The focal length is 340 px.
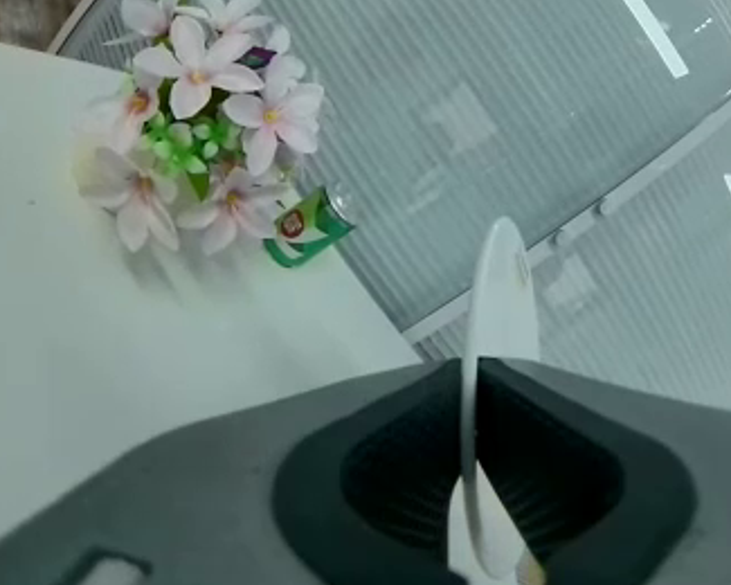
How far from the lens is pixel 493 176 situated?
52.3 centimetres

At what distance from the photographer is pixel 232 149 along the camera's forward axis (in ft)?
0.719

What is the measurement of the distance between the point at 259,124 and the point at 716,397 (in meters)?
1.029

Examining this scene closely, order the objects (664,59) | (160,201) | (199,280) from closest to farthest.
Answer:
(160,201) → (199,280) → (664,59)

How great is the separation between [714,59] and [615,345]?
627 millimetres

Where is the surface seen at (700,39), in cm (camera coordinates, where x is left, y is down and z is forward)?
(-60.7, -45.0, 30.5)

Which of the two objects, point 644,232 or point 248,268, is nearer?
point 248,268

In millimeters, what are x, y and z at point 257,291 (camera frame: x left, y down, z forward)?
(115, 1, 380)

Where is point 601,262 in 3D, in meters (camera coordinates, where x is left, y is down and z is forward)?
(-0.422, -0.036, 0.518)

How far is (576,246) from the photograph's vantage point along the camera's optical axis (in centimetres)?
52.0

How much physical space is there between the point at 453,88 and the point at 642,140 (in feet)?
1.198

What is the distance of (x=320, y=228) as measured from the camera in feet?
1.278

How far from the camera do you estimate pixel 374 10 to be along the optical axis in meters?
0.469

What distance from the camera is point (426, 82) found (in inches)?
19.44

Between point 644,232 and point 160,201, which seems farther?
point 644,232

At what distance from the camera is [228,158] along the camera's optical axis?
22.4 cm

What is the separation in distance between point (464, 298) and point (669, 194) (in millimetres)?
438

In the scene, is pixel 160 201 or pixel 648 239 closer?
pixel 160 201

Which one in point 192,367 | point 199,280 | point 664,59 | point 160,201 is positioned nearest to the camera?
point 160,201

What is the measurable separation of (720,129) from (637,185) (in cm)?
23.8

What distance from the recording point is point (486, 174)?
52.4 centimetres

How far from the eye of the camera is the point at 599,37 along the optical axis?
37.6 cm

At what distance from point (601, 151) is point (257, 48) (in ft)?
1.825
